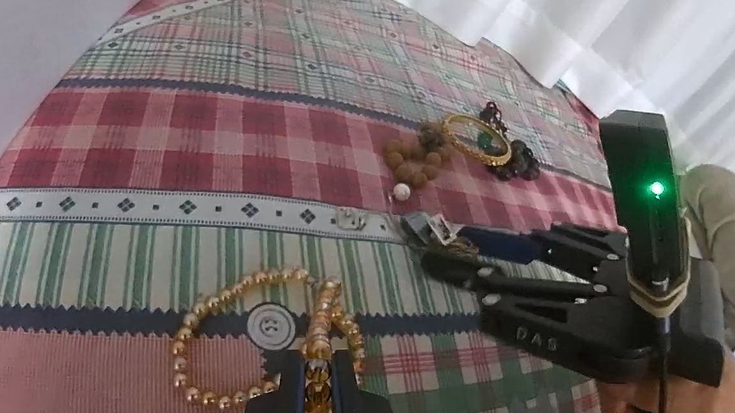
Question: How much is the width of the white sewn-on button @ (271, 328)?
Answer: 23 millimetres

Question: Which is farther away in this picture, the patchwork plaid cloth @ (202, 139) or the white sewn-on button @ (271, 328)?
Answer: the patchwork plaid cloth

